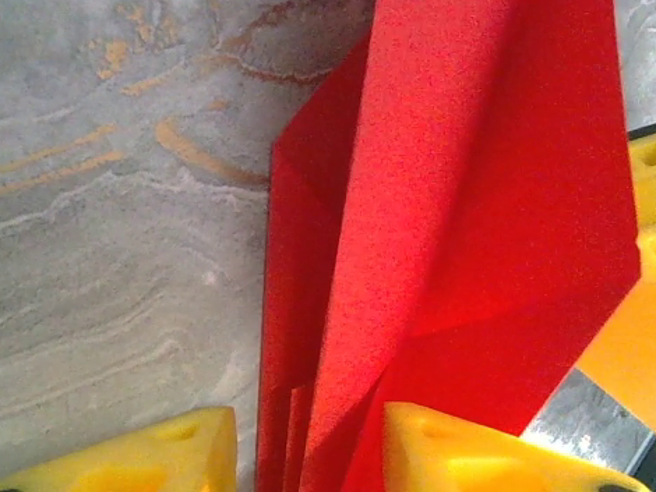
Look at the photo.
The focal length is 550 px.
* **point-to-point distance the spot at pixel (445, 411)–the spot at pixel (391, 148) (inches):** 1.9
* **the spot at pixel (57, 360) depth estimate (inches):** 2.8
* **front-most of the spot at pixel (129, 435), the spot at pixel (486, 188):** spot at pixel (129, 435)
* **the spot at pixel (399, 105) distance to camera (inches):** 3.5
